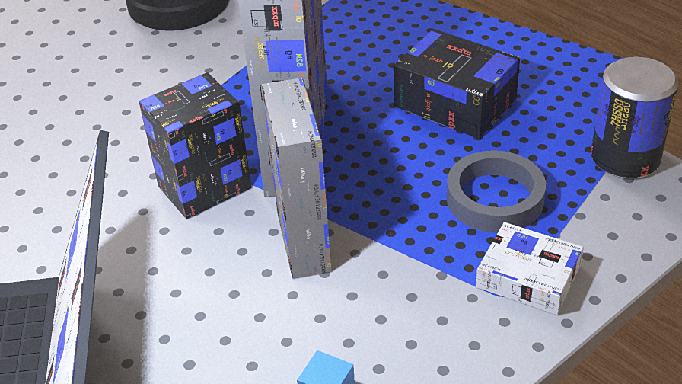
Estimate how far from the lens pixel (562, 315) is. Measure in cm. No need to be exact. 91
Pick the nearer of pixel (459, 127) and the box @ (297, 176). box @ (297, 176)
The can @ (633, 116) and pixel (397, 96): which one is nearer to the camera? can @ (633, 116)
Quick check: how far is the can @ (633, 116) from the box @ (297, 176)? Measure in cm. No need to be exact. 36
